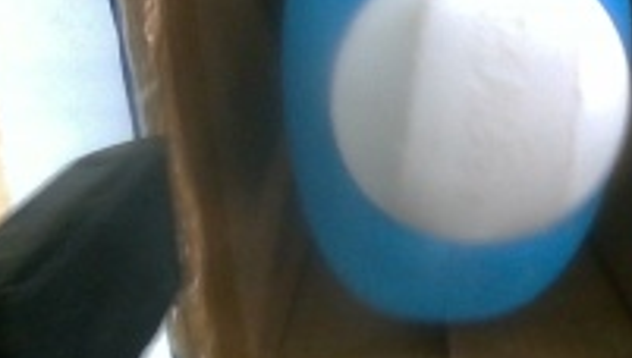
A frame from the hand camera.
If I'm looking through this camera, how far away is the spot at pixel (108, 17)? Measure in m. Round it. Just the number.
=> 0.28
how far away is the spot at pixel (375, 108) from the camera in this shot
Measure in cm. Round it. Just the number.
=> 9
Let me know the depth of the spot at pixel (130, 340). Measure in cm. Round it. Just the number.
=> 9
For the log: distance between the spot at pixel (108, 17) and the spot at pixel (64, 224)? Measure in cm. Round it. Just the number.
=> 22
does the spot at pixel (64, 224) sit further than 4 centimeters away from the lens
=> Yes
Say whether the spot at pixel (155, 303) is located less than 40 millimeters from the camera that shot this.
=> No
